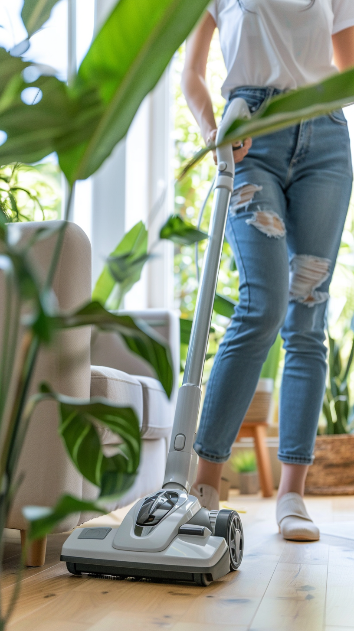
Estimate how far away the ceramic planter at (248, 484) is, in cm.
246.7
